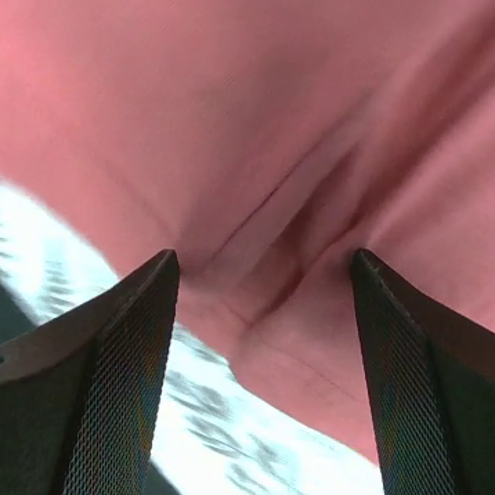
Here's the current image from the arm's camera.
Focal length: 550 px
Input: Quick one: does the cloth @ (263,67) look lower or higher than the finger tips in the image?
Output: higher
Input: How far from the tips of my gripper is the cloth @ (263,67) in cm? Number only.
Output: 5.2
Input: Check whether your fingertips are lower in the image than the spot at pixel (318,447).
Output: no
